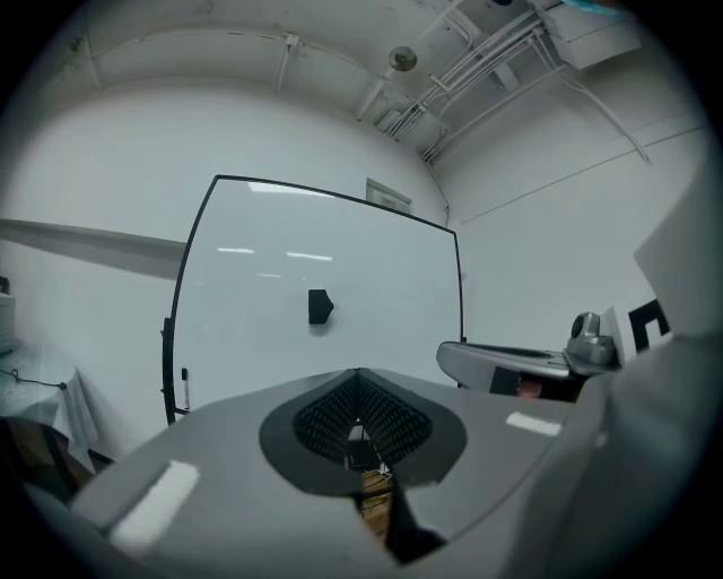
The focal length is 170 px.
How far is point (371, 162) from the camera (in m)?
1.21
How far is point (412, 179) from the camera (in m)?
1.44
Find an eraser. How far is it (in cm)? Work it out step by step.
Location: (320, 305)
Opposite edges: (321, 290), (321, 323)
Span in the image = 323 − 290 = 33 px
Real span ≈ 10.7 cm
Distance = focal length × real span ÷ span in the image = 170 × 10.7 ÷ 33 = 55.1 cm
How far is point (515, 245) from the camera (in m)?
1.02
